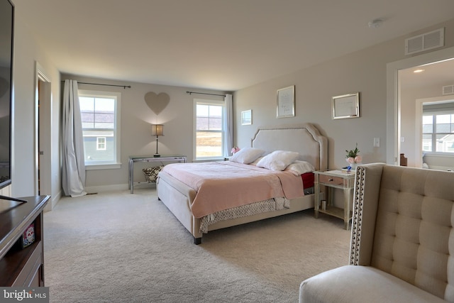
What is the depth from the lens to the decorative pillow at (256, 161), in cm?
446.1
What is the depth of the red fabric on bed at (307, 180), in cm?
350.2
